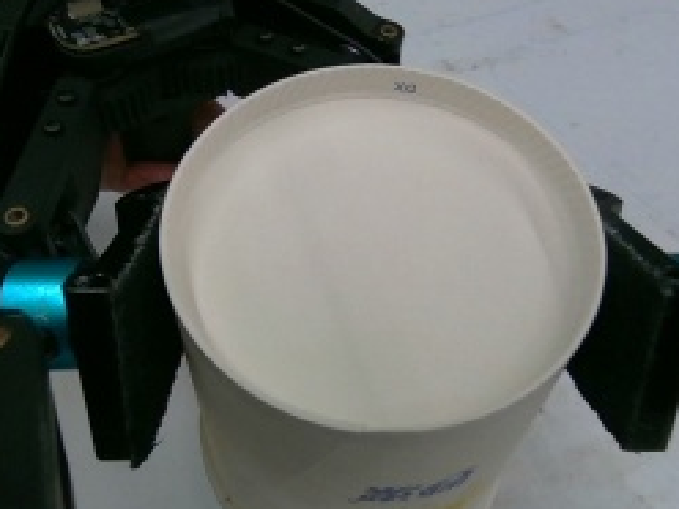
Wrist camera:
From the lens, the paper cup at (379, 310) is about 83 mm away.
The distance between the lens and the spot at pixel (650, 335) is 79 mm.
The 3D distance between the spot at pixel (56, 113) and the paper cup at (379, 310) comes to 103 mm.
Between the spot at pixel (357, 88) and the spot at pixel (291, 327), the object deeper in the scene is the spot at pixel (357, 88).
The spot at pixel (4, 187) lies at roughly 135 mm from the camera.
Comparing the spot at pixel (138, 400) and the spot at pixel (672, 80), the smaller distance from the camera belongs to the spot at pixel (138, 400).
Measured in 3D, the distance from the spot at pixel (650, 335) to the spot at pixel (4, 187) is 134 mm.
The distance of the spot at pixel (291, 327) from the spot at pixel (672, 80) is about 384 mm.
